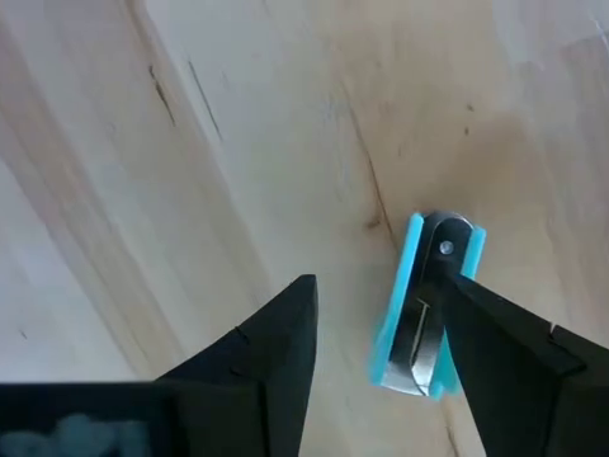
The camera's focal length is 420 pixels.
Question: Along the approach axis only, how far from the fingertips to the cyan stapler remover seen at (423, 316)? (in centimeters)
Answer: 0.7 centimeters

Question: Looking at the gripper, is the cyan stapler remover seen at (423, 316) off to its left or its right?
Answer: right

